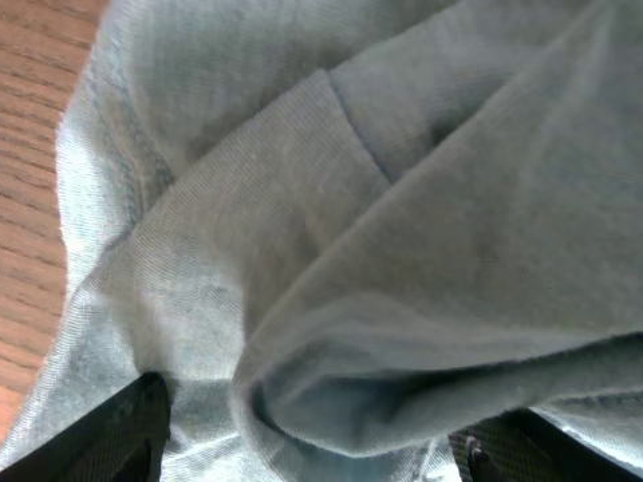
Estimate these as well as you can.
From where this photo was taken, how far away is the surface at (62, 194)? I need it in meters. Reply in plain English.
In camera coordinates, the surface at (62, 194) has a depth of 0.079 meters.
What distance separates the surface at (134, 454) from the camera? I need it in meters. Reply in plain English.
The estimated depth of the surface at (134, 454) from the camera is 0.076 meters.
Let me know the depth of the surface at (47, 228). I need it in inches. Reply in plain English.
From the viewpoint of this photo, the surface at (47, 228) is 3.3 inches away.
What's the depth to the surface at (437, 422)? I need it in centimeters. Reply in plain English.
The surface at (437, 422) sits 8.4 centimeters from the camera.
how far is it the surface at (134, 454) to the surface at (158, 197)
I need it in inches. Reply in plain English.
The distance of the surface at (134, 454) from the surface at (158, 197) is about 1.8 inches.
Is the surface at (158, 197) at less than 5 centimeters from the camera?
no
